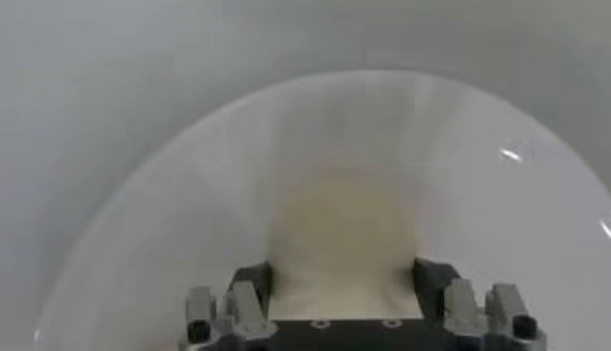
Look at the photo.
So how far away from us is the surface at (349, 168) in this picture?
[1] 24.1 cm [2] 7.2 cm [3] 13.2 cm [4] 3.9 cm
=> 1
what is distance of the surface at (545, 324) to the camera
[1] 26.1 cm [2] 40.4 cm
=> 1
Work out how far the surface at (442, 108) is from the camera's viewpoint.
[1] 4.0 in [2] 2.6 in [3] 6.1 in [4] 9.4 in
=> 4
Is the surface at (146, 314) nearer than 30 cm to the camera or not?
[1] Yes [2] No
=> 1
